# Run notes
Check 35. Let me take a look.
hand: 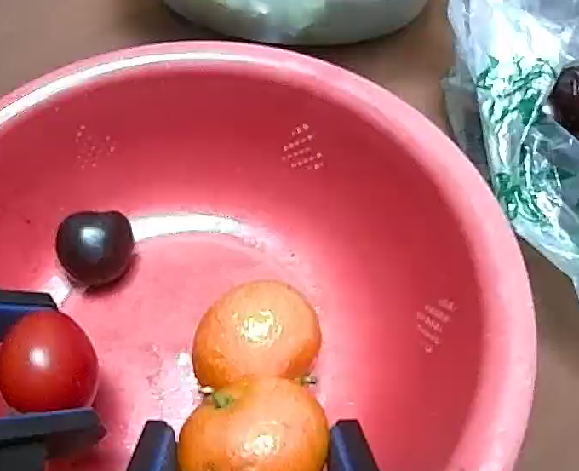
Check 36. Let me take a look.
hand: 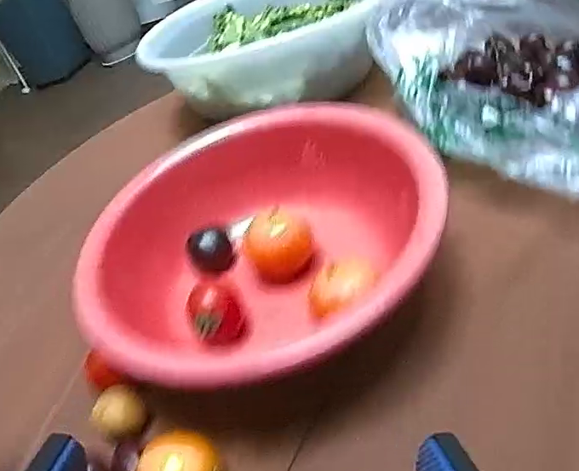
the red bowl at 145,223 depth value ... 0.306 m
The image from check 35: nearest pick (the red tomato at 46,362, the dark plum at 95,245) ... the red tomato
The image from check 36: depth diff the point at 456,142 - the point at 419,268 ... 0.103 m
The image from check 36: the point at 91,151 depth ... 0.508 m
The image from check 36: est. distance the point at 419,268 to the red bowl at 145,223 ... 0.176 m
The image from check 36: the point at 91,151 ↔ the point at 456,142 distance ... 0.368 m
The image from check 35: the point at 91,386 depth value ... 0.133 m
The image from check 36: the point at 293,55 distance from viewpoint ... 0.374 m
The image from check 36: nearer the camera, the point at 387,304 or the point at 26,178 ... the point at 387,304
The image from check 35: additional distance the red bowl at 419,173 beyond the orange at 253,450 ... 0.055 m
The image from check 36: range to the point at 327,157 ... 0.315 m
